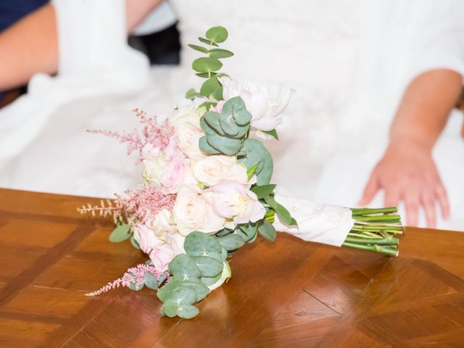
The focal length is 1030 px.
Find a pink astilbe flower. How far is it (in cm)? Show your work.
Pixel: (147, 135)
Opposite edges: (88, 131), (173, 133)
Size in the image = √((173 - 88)² + (133 - 131)²) = 85 px
Actual size ≈ 10.7 cm
Depth = focal length × actual size / size in the image = 1030 × 10.7 / 85 = 129.7 cm
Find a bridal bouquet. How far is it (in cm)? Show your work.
Pixel: (211, 188)
Opposite edges: (150, 288), (274, 85)
Size in the image = √((274 - 150)² + (288 - 85)²) = 238 px
Actual size ≈ 29.4 cm
Depth = focal length × actual size / size in the image = 1030 × 29.4 / 238 = 127.2 cm
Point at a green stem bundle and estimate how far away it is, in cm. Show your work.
Pixel: (375, 230)
Opposite edges: (348, 233), (403, 228)
Size in the image = √((403 - 348)² + (233 - 228)²) = 55 px
Actual size ≈ 7.4 cm
Depth = focal length × actual size / size in the image = 1030 × 7.4 / 55 = 138.6 cm
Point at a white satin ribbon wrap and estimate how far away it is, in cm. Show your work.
Pixel: (316, 220)
Opposite edges: (276, 215), (350, 229)
Size in the image = √((350 - 276)² + (229 - 215)²) = 75 px
Actual size ≈ 10.0 cm
Depth = focal length × actual size / size in the image = 1030 × 10.0 / 75 = 137.3 cm
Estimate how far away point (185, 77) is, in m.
2.03
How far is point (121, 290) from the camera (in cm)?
132.5
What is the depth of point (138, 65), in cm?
206.7
